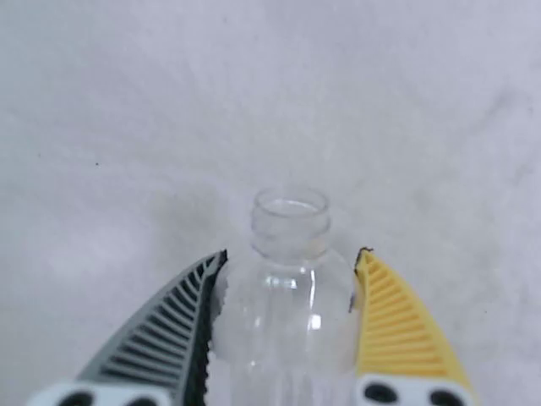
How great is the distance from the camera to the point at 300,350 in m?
0.124

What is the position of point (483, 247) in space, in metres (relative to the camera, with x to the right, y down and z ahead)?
(0.078, 0.016, 0.141)

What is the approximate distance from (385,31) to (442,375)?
0.106 metres

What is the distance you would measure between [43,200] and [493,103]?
0.536 ft

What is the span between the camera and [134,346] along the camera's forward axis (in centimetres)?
10.4

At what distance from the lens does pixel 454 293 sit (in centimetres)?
14.5

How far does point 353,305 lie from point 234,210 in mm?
54

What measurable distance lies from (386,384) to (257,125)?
8.9 centimetres

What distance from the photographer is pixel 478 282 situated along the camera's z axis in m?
0.144

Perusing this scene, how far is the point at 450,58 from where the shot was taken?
130 millimetres

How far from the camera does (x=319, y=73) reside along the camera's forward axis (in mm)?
131

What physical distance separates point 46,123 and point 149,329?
0.268 ft

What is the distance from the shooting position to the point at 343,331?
126 millimetres

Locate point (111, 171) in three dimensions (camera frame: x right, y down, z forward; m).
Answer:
(-0.058, -0.012, 0.138)

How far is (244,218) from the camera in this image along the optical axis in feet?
0.461

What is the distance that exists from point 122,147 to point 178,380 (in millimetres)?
81

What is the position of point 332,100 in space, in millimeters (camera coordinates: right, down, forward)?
(21, -36, 132)

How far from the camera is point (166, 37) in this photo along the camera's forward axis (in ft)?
0.424
